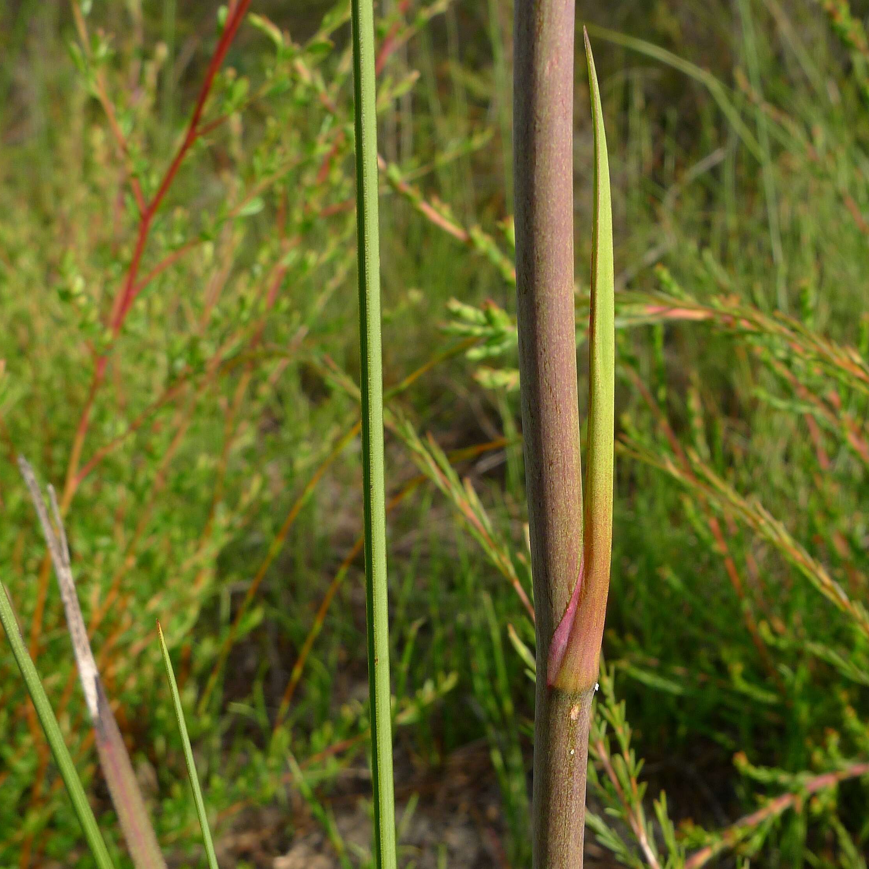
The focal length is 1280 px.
Query: Estimate how far the green leaf sheath at (597, 452) lies from pixel (541, 256) in the physical scene. Answer in a sentence.
Result: The straight-line distance between pixel (541, 256) and the green leaf sheath at (597, 452) is 1.0 in.
Query: Can you tell how far the green leaf sheath at (597, 452) is from the camera? Answer in a sentence.
Result: The distance between the lens and the green leaf sheath at (597, 452) is 6.4 in.
Query: For this image, determine the depth of pixel (557, 436). Answer in a sentence.
Result: Looking through the camera, pixel (557, 436) is about 6.5 in away.
Query: how far away is pixel (579, 654) from the camera in this shot
Answer in a sentence.
Result: Pixel (579, 654) appears at a camera distance of 6.8 in.
Query: For this image, determine the depth of pixel (548, 323). Answer in a sentence.
Result: The distance between the lens and pixel (548, 323) is 6.4 in.
Query: the camera and pixel (541, 256) more than 10 in apart?
Result: No
Query: So how far is pixel (579, 654) from pixel (557, 436)? Answer in a sentence.
Result: The 3D distance between pixel (579, 654) and pixel (557, 436) comes to 1.2 in.
